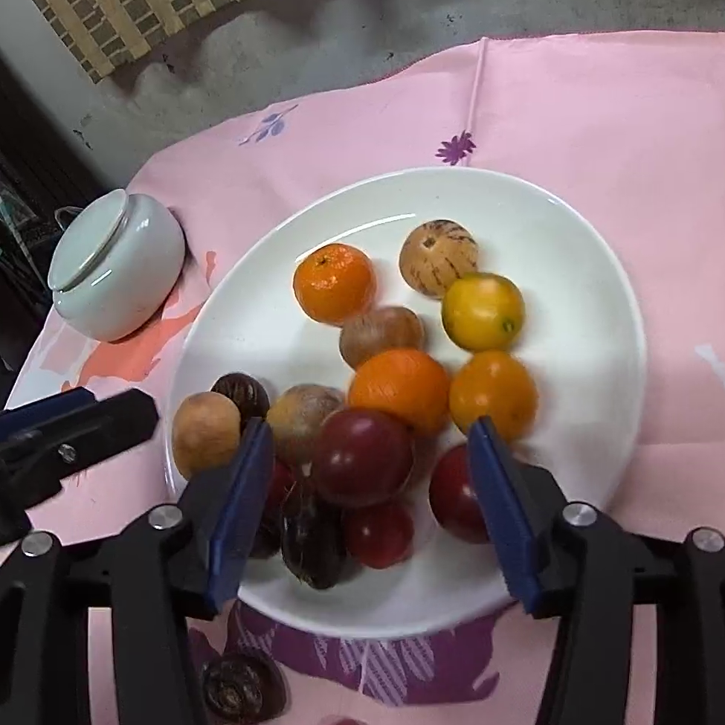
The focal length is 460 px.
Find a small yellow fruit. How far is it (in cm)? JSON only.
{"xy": [484, 305], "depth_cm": 19.5}
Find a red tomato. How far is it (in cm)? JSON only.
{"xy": [381, 529], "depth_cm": 16.7}
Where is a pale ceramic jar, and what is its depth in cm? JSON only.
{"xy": [117, 261], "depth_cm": 31.9}
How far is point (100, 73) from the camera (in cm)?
82.8
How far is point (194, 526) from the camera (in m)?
0.077
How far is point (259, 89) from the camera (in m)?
0.930
